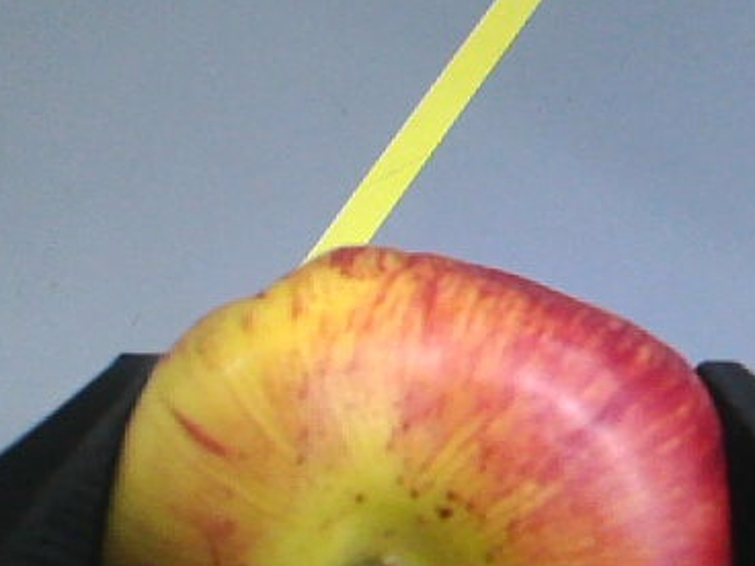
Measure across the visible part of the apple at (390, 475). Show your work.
Physical size ≈ 5.9 cm
Endpoints: (117, 475), (725, 475)
Size in pixels = 725 - 117 = 608 px
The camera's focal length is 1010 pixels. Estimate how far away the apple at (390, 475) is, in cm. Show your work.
Depth = focal length · physical size / size in pixels = 1010 · 5.9 / 608 = 9.8 cm
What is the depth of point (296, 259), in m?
1.257
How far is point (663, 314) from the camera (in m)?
1.165
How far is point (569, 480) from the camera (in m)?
0.093
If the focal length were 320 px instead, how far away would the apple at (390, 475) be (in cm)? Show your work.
Depth = focal length · physical size / size in pixels = 320 · 5.9 / 608 = 3.1 cm
